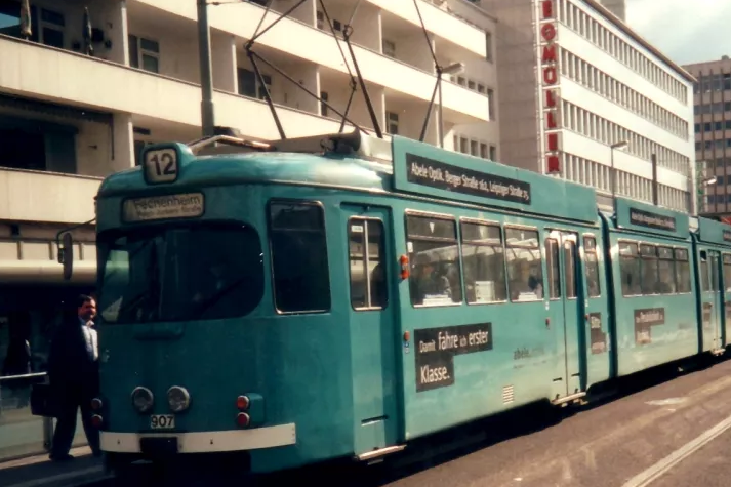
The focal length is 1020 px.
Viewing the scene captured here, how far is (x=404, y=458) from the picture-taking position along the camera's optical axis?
10951 millimetres

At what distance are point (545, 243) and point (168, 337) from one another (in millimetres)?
6517

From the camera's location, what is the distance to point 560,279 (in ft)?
46.6

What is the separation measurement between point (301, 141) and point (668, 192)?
227ft

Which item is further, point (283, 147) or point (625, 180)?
point (625, 180)

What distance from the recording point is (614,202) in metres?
17.2

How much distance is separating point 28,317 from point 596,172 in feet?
138

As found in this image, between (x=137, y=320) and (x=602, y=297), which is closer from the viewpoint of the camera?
(x=137, y=320)

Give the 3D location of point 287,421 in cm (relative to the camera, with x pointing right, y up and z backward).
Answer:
(-66, -151, -866)

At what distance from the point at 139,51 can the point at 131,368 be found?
19.4 meters

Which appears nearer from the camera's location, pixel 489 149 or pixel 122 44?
pixel 122 44

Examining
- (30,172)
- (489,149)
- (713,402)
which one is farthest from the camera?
(489,149)

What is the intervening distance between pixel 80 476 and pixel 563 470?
17.5 ft

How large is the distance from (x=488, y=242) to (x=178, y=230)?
429 cm

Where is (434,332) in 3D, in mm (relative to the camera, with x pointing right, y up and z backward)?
(711, -923, -10543)

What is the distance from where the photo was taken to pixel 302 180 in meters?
9.12

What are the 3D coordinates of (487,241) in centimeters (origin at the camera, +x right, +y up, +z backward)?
(143, 2, -1191)

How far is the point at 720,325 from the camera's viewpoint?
942 inches

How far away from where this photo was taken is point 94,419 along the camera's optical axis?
30.3 ft

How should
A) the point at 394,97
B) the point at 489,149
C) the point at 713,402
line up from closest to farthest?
the point at 713,402 → the point at 394,97 → the point at 489,149

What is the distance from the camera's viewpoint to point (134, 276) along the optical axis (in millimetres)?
9169

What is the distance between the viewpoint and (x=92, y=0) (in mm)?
24591

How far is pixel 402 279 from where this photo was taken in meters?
10.0
